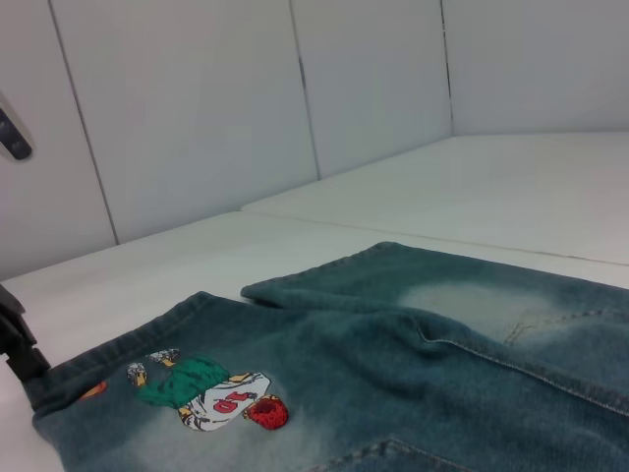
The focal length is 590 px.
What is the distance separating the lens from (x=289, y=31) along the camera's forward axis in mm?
1028

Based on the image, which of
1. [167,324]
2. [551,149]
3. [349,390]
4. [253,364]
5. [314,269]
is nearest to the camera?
[349,390]

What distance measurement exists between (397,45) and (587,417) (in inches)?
39.14

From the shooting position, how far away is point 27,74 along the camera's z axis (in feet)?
2.658

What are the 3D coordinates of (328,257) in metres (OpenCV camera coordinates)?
(0.009, 0.022, 0.671)

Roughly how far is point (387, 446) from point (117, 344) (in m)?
0.276

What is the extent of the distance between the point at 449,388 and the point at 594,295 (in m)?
0.181

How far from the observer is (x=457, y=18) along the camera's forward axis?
120.1 centimetres

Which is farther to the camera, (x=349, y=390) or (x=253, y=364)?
(x=253, y=364)

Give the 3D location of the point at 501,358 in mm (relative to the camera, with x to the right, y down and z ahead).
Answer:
(102, 68, 338)

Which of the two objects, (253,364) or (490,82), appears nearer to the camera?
(253,364)

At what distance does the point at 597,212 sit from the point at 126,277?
21.78 inches

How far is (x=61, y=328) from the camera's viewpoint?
605mm

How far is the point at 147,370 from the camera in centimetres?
46.3

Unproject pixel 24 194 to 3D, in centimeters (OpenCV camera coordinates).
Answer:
(-41.1, -6.0, 83.4)

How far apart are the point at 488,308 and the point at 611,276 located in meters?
0.116

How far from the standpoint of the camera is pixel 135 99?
898 millimetres

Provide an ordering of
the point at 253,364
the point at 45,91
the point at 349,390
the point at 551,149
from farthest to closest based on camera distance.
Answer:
the point at 551,149, the point at 45,91, the point at 253,364, the point at 349,390

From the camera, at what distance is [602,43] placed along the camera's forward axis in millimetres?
1027

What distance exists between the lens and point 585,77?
1067mm

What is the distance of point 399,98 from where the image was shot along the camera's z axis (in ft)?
3.927

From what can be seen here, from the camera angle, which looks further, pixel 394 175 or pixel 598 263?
pixel 394 175

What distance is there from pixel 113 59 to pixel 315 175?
40.4 cm
